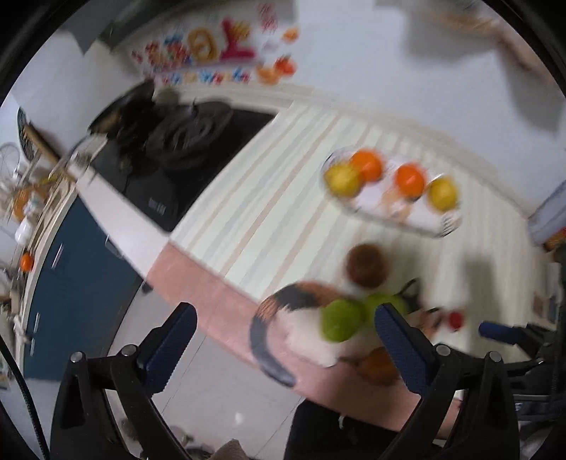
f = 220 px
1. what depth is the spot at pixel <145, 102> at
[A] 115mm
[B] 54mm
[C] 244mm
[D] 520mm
[D] 520mm
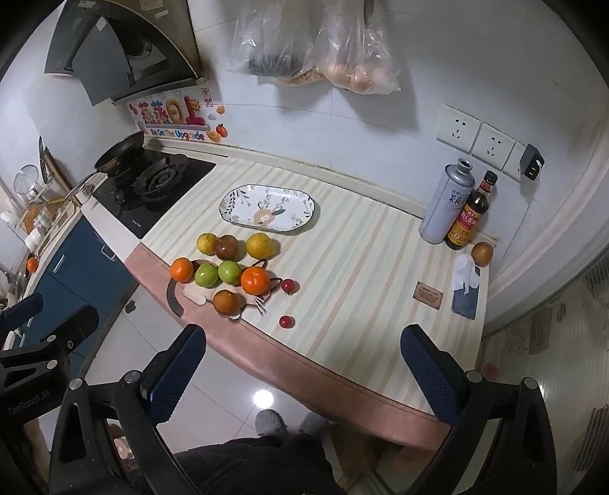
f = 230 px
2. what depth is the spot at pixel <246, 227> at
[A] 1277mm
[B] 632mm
[B] 632mm
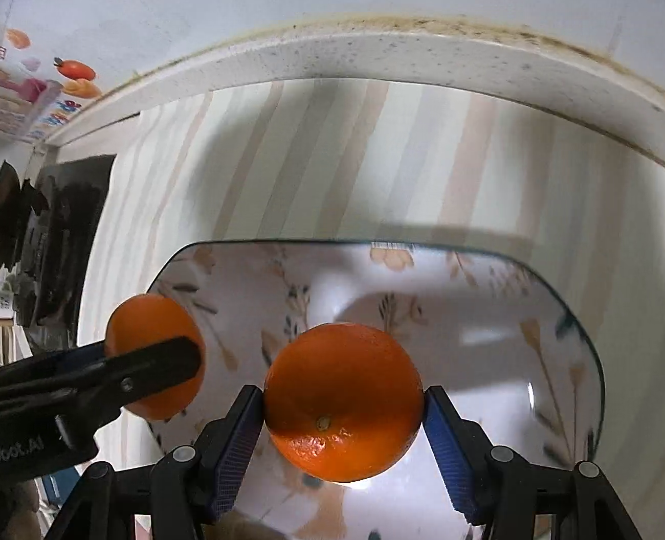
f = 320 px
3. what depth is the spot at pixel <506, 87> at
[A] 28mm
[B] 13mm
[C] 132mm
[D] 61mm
[C] 132mm
